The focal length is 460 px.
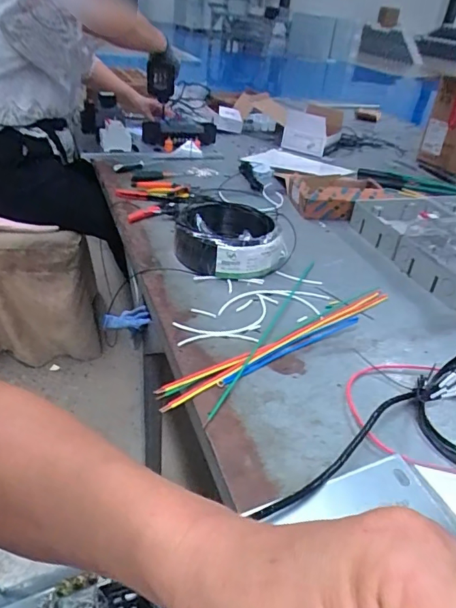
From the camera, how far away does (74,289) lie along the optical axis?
133.5 centimetres

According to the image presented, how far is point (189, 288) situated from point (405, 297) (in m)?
0.39

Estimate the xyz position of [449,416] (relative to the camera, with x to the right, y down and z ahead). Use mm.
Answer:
(285, 145, 592)

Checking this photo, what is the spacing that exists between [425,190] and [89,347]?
3.537 ft

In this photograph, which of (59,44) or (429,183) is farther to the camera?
(429,183)

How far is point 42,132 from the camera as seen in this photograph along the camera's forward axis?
1195 mm

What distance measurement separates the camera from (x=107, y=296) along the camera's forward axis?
1.64 meters

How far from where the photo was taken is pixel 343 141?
1.60m

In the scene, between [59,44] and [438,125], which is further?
[438,125]

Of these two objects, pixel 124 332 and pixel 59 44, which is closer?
pixel 59 44

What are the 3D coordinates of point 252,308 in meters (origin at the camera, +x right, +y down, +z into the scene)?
(0.038, 0.007, 0.727)

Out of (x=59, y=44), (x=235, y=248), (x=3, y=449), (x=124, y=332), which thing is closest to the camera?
(x=3, y=449)

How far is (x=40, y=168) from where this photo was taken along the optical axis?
1.23 m

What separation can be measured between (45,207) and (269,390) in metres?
0.94

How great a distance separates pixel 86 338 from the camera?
1401 mm

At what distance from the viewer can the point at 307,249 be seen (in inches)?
39.71

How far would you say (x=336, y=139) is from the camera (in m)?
1.55

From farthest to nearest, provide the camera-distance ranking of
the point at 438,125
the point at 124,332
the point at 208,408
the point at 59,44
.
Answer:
the point at 438,125 > the point at 124,332 > the point at 59,44 > the point at 208,408

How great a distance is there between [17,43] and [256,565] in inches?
49.39

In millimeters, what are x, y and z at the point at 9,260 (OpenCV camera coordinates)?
(-568, -114, 1194)

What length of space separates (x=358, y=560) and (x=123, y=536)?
11.1cm

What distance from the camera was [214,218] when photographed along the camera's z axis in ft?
2.94

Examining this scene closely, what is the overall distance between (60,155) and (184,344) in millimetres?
868
